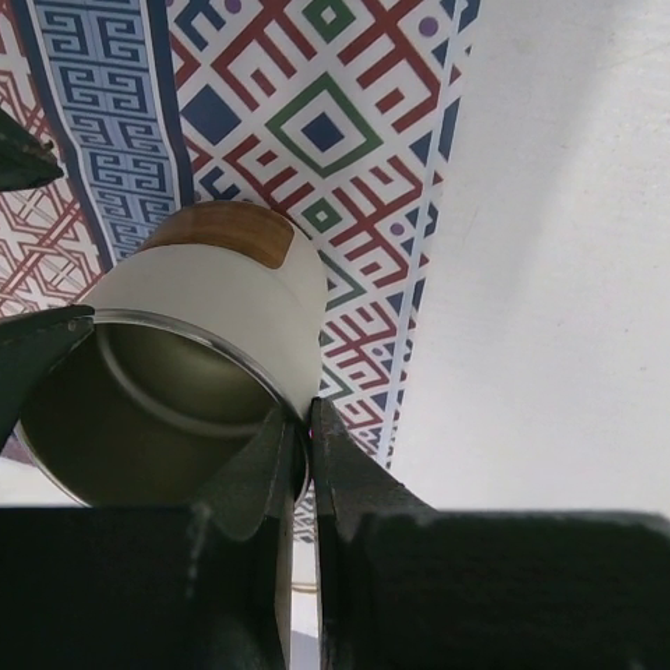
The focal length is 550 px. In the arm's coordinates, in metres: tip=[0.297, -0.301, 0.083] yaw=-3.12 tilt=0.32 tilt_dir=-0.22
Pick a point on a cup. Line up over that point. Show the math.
Cup: pixel (228, 296)
Going straight down, the gripper lands at: (366, 262)
Gap right in the image ≈ -0.020 m
Gap up in the image ≈ 0.032 m (measured in the arm's xy plane; from this camera angle, the point appears below the landing spot)
Image right, in the arm's axes = (cos(yaw), sin(yaw)) = (cos(-3.12), sin(-3.12)) = (-1.000, -0.022)
Image up, in the arm's axes = (-sin(yaw), cos(yaw)) = (0.022, -1.000)
Move = gap right × image right + gap up × image up = -0.020 × (-1.000, -0.022) + 0.032 × (0.022, -1.000) = (0.021, -0.032) m
Target = tip + move = (0.297, -0.301) + (0.021, -0.032) = (0.318, -0.333) m
Distance to move = √(0.021² + (-0.032)²) = 0.038 m
Lined up already (within 0.02 m)? 0.038 ≥ 0.02, so no
